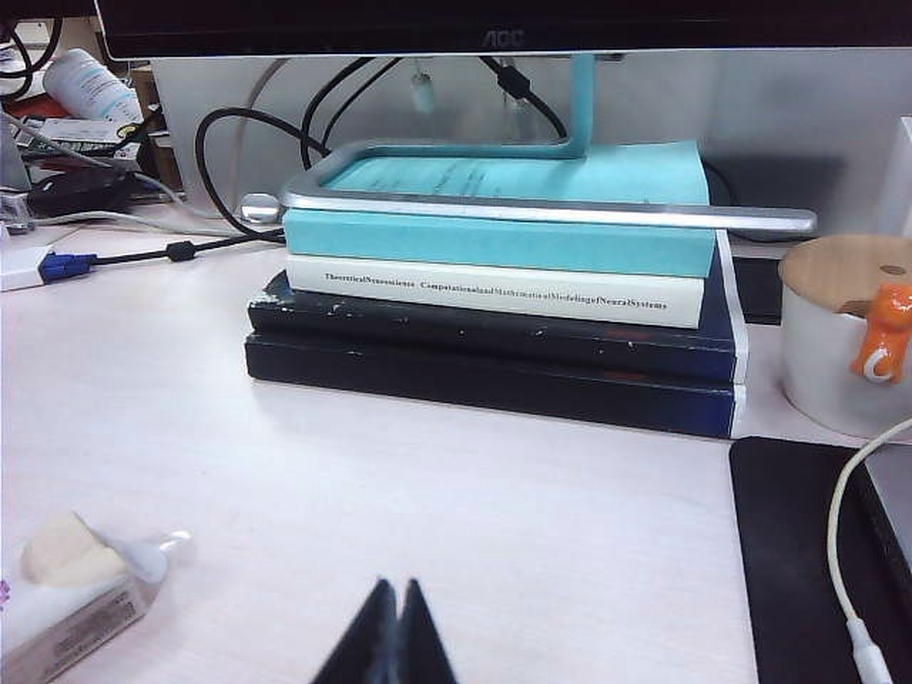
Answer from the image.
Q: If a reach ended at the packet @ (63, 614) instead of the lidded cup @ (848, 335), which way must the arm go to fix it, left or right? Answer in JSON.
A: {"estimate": "right"}
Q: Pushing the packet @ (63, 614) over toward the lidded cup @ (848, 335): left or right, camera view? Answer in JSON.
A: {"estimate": "right"}
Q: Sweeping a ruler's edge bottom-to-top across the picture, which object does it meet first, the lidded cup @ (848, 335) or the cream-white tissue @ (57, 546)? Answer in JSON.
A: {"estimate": "the cream-white tissue"}
